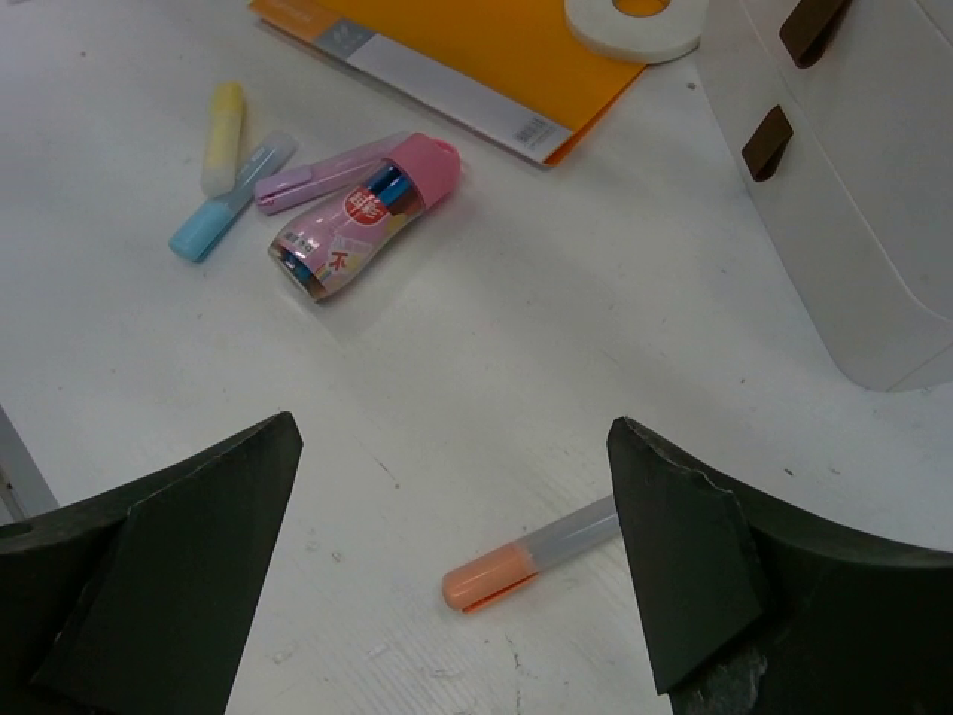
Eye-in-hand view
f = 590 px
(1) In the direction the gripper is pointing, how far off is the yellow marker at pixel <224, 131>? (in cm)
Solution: 31.2 centimetres.
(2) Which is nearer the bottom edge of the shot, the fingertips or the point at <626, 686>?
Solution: The point at <626, 686>.
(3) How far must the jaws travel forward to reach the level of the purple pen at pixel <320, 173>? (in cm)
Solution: 27.3 centimetres.
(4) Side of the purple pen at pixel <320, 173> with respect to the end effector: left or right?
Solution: Left.
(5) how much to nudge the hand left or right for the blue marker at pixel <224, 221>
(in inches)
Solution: 6.7 inches left.
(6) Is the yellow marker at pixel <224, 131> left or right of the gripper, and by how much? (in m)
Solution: 0.178 metres left.
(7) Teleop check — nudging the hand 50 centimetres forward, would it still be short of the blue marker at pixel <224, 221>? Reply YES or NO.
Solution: NO.
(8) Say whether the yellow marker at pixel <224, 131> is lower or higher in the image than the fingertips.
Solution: Higher.
